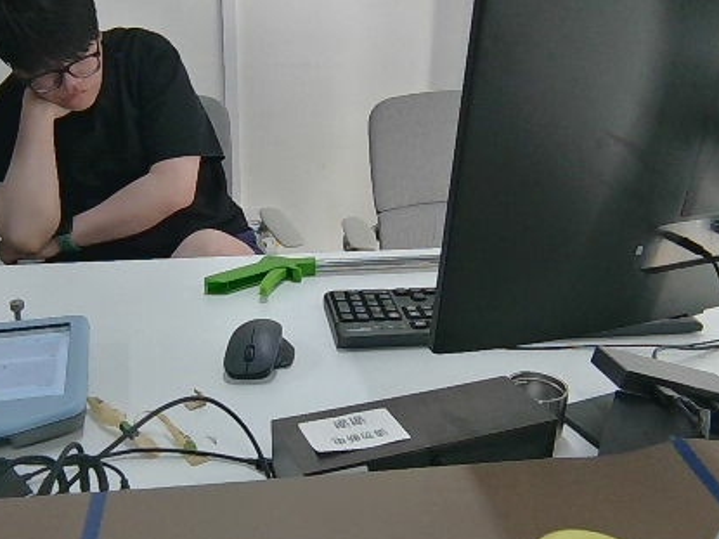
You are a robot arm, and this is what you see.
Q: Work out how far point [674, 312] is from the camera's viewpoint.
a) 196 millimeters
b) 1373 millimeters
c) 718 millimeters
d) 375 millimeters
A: c) 718 millimeters
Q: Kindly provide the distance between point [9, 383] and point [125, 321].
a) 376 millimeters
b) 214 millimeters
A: b) 214 millimeters
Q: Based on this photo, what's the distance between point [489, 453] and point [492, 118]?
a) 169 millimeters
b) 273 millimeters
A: b) 273 millimeters
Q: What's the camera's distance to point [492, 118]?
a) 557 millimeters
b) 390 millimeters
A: a) 557 millimeters
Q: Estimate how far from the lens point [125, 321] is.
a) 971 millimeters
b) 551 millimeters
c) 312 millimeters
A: a) 971 millimeters
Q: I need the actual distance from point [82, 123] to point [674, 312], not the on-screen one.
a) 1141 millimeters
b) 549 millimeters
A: a) 1141 millimeters
